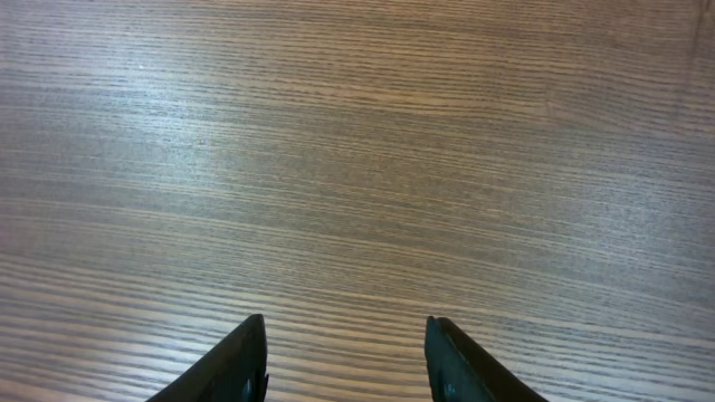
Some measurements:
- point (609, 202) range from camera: 9 in.
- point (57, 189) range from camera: 10 in.
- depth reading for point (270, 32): 9 in.
